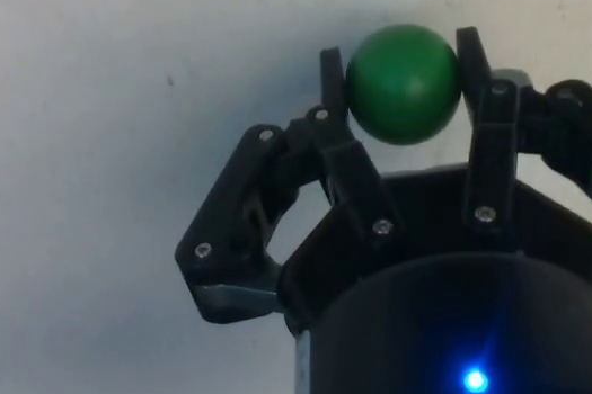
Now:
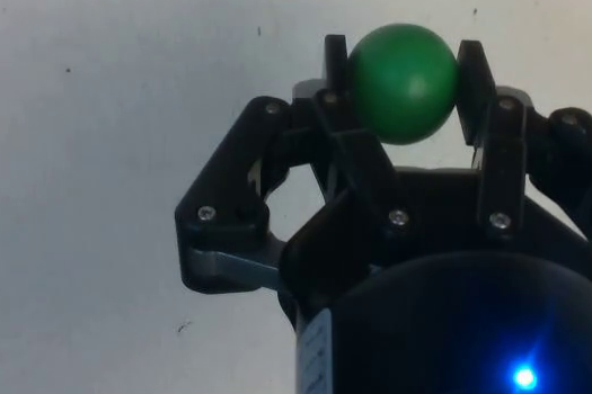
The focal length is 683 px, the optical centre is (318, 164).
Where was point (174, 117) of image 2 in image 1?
[104, 193]
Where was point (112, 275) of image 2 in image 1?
[96, 369]
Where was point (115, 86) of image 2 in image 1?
[21, 171]
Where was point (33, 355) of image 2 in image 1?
out of view
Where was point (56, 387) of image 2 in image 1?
out of view
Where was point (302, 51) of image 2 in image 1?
[235, 87]
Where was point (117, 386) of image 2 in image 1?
out of view
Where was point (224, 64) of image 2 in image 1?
[143, 121]
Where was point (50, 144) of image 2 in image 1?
out of view
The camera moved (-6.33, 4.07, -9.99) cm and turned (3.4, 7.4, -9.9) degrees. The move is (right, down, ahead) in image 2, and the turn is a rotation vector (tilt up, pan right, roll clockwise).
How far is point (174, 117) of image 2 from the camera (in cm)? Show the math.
Match in image 1: (104, 193)
Lens distortion: small
Corrected for the turn = (104, 193) rotated by (-3.4, -7.4, 9.9) degrees = (-3, 189)
Disparity in x = -3 - 174 = -177 px
Pixels from centre = -3 - 318 = -321 px
Depth = (focal length * move right - pixels from centre * move ahead) / disparity = (683 * (-6.33) - (-321) * (-9.99)) / (-177) = (-4323.39 - 3206.79) / (-177) = -7530.18 / (-177) = 42.5 cm
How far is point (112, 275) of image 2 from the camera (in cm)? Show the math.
Match in image 1: (96, 369)
Lens distortion: small
Corrected for the turn = (96, 369) rotated by (-3.4, -7.4, 9.9) degrees = (-50, 374)
Disparity in x = -50 - 112 = -162 px
Pixels from centre = -50 - 318 = -368 px
Depth = (focal length * move right - pixels from centre * move ahead) / disparity = (683 * (-6.33) - (-368) * (-9.99)) / (-162) = (-4323.39 - 3676.32) / (-162) = -7999.71 / (-162) = 49.4 cm
